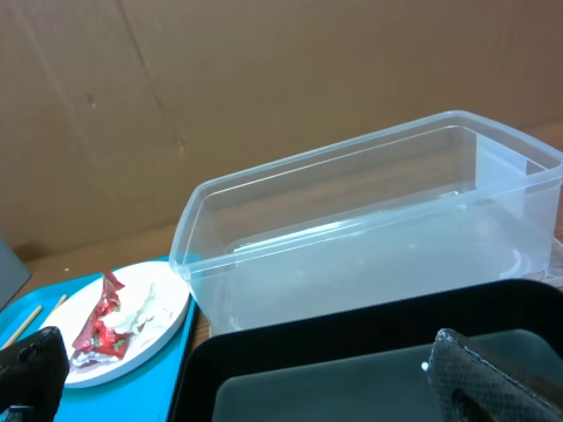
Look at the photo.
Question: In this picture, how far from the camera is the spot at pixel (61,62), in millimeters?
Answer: 528 millimeters

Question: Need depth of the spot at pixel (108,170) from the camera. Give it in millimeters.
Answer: 607 millimeters

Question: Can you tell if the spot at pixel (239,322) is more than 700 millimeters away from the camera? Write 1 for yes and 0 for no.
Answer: 0

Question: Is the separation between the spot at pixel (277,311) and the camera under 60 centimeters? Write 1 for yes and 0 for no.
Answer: 1

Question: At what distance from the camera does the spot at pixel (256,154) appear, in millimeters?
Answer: 604 millimeters

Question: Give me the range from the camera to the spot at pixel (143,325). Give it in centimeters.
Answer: 40.2 centimeters

